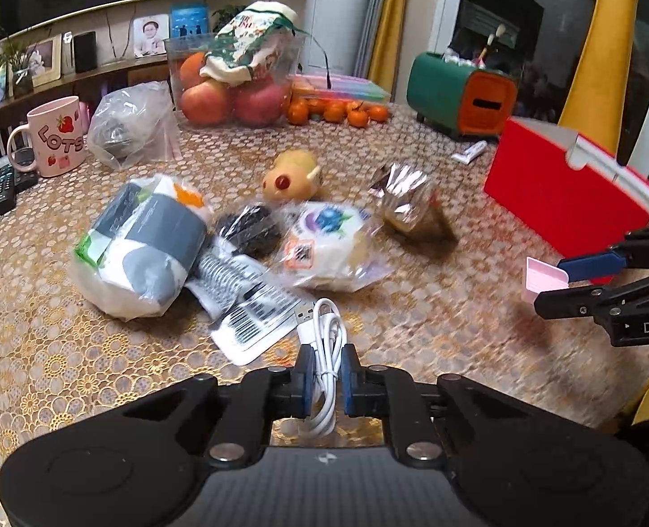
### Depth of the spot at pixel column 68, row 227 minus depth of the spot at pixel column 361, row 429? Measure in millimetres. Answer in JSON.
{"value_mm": 101}

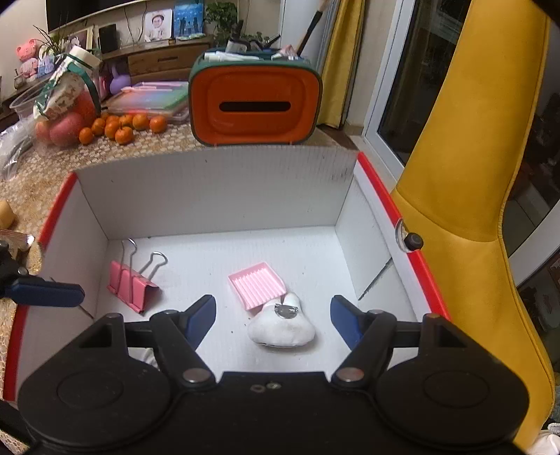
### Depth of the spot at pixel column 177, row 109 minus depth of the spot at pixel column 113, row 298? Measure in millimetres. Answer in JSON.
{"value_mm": 222}

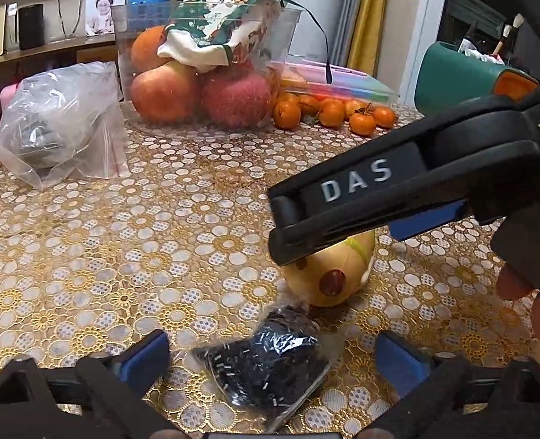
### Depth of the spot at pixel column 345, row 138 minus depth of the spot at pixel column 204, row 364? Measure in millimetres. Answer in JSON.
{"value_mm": 274}

